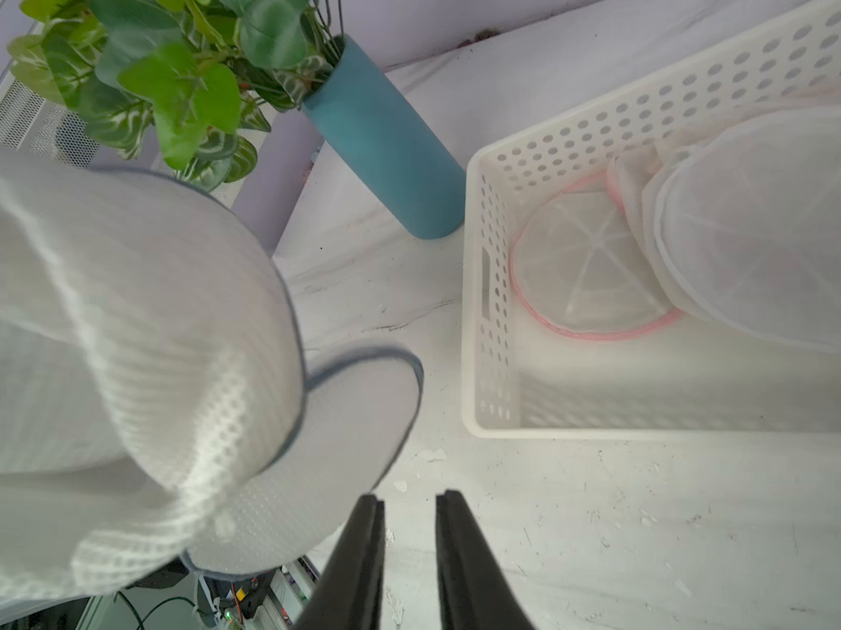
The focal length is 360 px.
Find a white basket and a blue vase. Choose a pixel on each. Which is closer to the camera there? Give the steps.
White basket: pixel (698, 376), depth ~ 25.9 cm
Blue vase: pixel (361, 113), depth ~ 31.8 cm
Depths: 25.9 < 31.8
Answer: white basket
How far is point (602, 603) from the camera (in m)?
0.25
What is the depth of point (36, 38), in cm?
23.0
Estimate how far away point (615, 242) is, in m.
0.30
